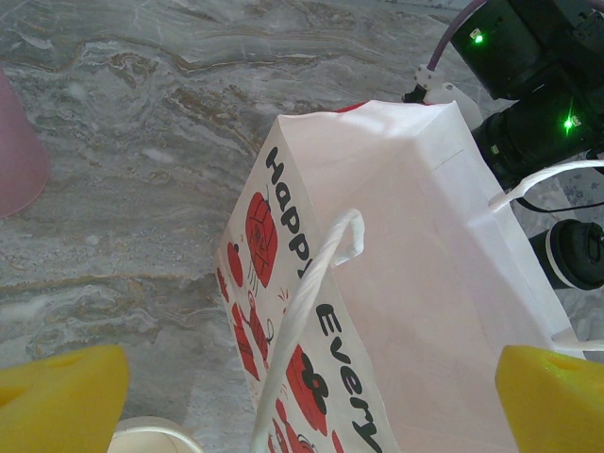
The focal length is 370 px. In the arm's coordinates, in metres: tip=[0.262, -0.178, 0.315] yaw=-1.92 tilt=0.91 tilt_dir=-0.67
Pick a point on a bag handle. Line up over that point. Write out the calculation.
Bag handle: pixel (300, 306)
Going straight down, the gripper lands at: (195, 378)
Gap right in the image ~ 0.012 m
Gap up in the image ~ 0.023 m
Image right, in the arm's axes = (cos(yaw), sin(yaw)) = (cos(-1.92), sin(-1.92)) = (-0.342, -0.940)
Image up, in the arm's axes = (-sin(yaw), cos(yaw)) = (0.940, -0.342)
Move = gap right * image right + gap up * image up = 0.012 * (-0.342, -0.940) + 0.023 * (0.940, -0.342) = (0.018, -0.019) m
Target = tip + move = (0.262, -0.178) + (0.018, -0.019) = (0.280, -0.197) m
Distance to move = sqrt(0.018**2 + (-0.019)**2) = 0.026 m
Lined up to begin with (within 0.02 m)? 0.026 >= 0.02, so no
